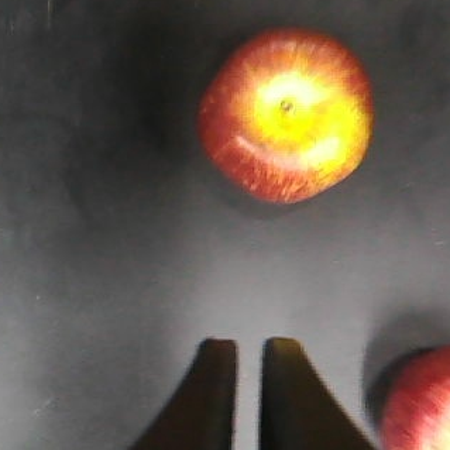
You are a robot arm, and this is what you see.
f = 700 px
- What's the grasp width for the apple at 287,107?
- 0.075 metres
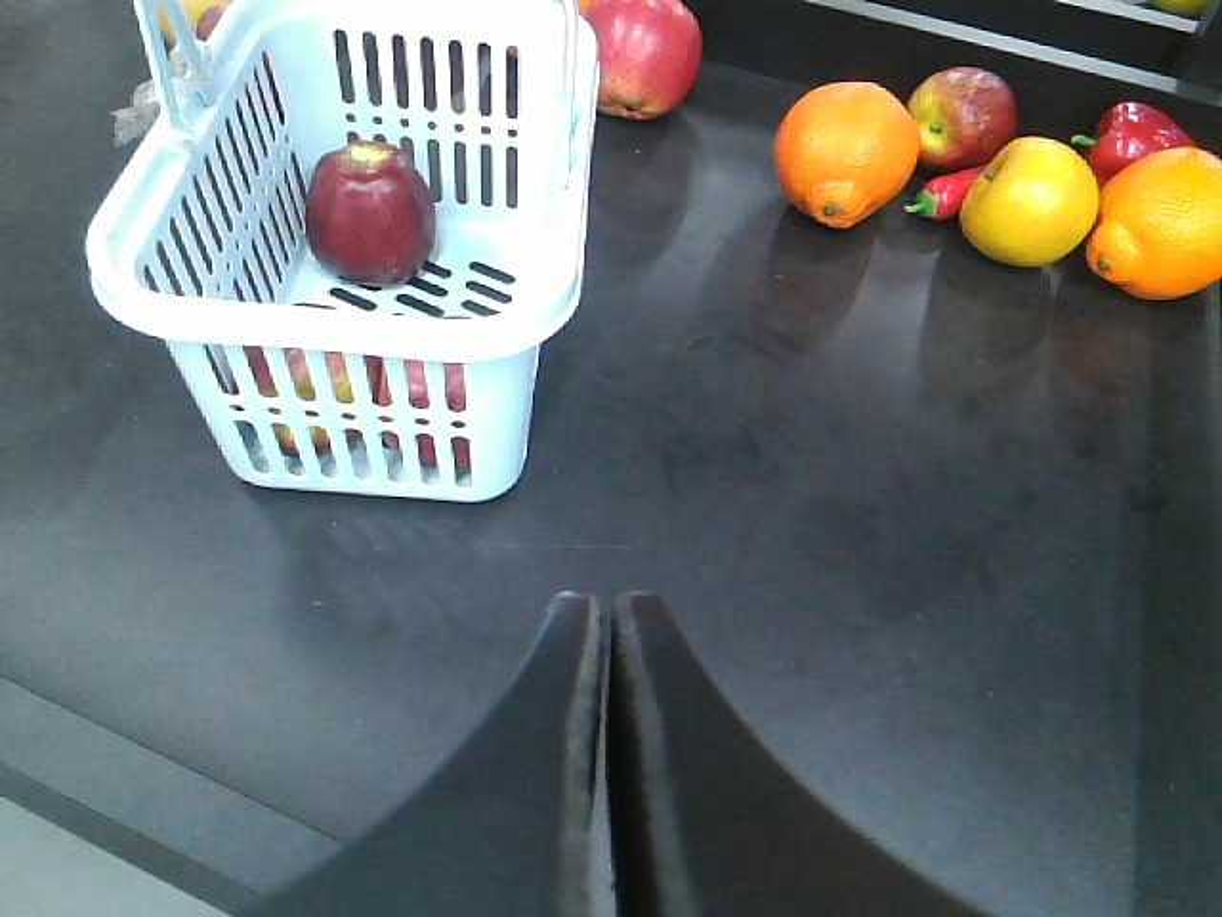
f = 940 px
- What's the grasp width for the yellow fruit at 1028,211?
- 0.075 metres
